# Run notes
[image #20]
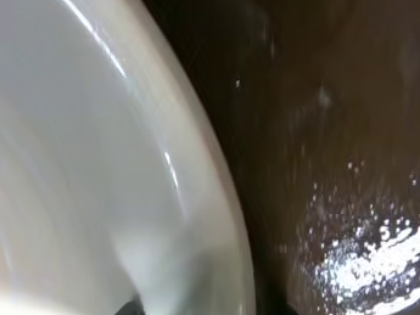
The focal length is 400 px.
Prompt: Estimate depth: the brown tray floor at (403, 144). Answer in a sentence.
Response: The distance between the lens and the brown tray floor at (403, 144) is 7.7 centimeters.

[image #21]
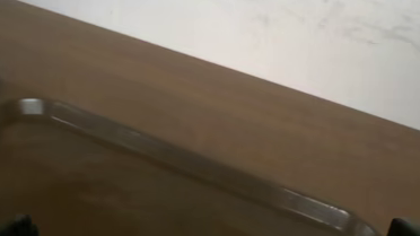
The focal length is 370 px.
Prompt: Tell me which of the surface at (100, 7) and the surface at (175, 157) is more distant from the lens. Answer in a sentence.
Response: In this photo, of the surface at (100, 7) and the surface at (175, 157), the more distant one is the surface at (100, 7).

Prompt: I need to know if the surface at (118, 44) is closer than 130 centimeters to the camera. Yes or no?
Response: yes

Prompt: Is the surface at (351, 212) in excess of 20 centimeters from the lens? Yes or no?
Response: yes

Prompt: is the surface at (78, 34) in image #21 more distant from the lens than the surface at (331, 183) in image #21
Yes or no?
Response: yes

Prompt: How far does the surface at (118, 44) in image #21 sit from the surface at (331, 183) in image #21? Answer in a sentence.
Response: A straight line from the surface at (331, 183) in image #21 to the surface at (118, 44) in image #21 would be 40.5 centimeters long.

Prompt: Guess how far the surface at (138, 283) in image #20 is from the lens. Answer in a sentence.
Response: Seen from the camera, the surface at (138, 283) in image #20 lies at a depth of 9.1 centimeters.

